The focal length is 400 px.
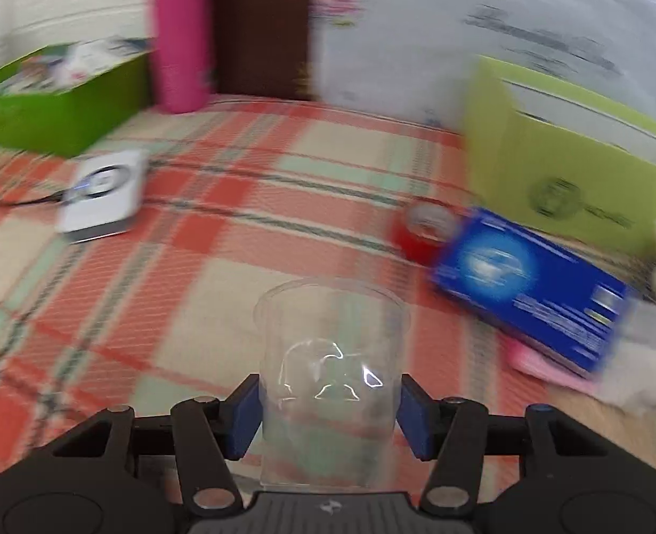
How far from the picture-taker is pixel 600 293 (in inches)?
6.99

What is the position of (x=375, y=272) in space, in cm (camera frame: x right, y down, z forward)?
(2.9, 0.3, 23.5)

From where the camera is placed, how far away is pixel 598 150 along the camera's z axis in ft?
0.707

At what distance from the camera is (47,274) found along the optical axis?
8.34 inches

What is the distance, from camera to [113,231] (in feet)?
0.779

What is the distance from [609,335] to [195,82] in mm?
436

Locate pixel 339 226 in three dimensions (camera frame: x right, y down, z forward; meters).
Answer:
(0.007, -0.026, 0.261)

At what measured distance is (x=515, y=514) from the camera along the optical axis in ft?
0.165

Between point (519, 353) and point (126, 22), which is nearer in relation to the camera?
point (519, 353)

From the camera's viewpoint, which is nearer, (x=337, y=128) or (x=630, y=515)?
(x=630, y=515)

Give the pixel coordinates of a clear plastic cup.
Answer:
[329,352]

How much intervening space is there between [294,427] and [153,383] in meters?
0.091

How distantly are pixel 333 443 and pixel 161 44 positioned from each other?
412 millimetres

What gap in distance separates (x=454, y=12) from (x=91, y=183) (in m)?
0.363

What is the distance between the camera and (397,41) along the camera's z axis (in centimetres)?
35.8

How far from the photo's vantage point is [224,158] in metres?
0.312

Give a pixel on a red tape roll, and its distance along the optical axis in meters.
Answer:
(423, 232), 0.241 meters

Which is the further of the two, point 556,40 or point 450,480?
point 556,40

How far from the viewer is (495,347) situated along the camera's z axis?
0.667ft
